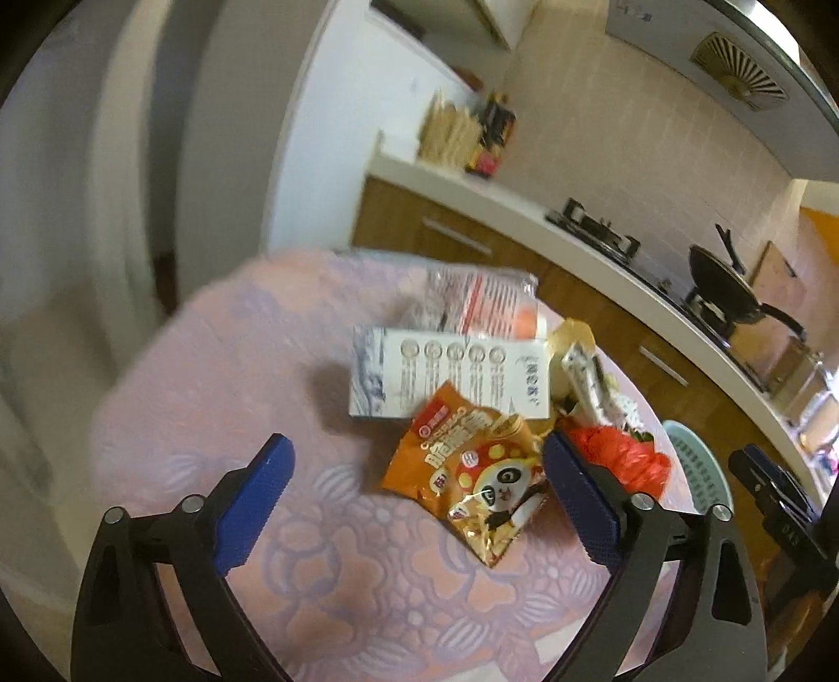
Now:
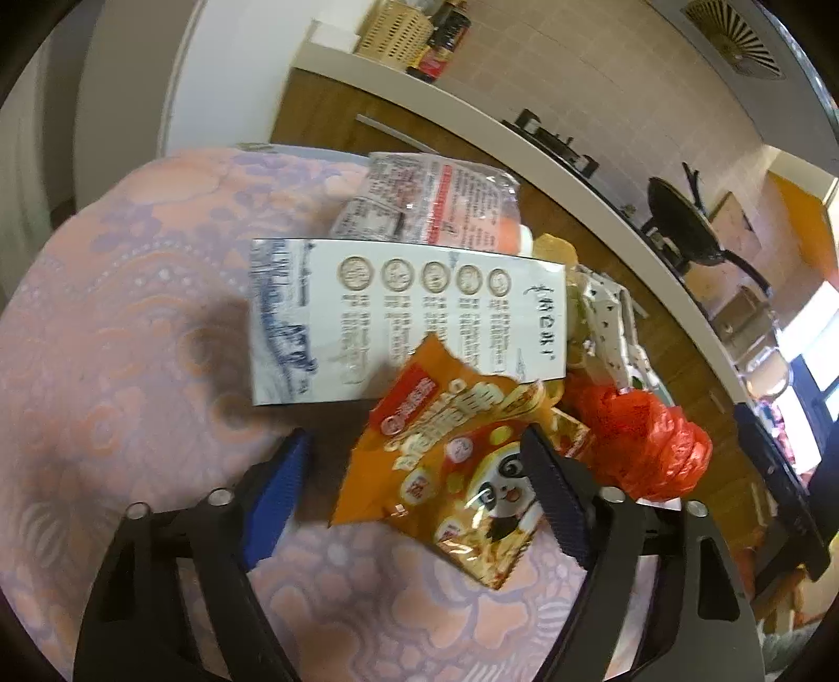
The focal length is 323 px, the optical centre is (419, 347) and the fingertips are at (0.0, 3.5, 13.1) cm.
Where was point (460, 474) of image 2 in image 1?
[469, 475]
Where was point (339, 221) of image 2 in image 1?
[404, 316]
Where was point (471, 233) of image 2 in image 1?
[493, 324]
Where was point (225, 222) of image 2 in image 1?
[326, 310]
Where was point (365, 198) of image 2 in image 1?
[421, 301]
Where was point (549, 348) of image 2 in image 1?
[534, 397]
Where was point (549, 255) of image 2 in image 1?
[566, 335]
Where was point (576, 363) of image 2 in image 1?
[568, 412]
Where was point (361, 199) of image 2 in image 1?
[419, 302]
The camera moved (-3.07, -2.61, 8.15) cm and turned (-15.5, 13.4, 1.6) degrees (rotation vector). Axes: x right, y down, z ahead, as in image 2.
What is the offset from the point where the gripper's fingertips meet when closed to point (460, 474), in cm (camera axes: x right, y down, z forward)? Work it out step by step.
In image 1: (469, 475)
Lens distortion: small
Without the rotation = (469, 475) rotated by (15.5, -13.4, -1.6) degrees = (394, 380)
Disparity in y = 380 - 474 = -94 px
Pixels from centre = 380 - 347 = 33 px
Depth = (focal length × move down - pixels from centre × move ahead) / disparity = (323 × (-2.61) - 33 × 8.15) / (-94) = (-843.03 - 268.95) / (-94) = -1111.98 / (-94) = 11.8 cm
Right of the camera ≈ 1.6 cm
Down from the camera ≈ 4.9 cm
From the fingertips = (right, down, depth) - fingertips = (1.6, 4.9, 11.8) - (0.0, 3.5, 13.1) = (1.6, 1.4, -1.3) cm
Between the fingers? maybe
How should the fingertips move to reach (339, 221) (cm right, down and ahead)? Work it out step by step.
In image 1: (404, 316)
Lens distortion: too large to triangulate
Estimated depth ≈ 13.9 cm
Right of the camera ≈ -3.7 cm
Down from the camera ≈ -5.9 cm
From the fingertips = (right, down, depth) - fingertips = (-3.7, -5.9, 13.9) - (0.0, 3.5, 13.1) = (-3.7, -9.4, 0.8) cm
Between the fingers? no
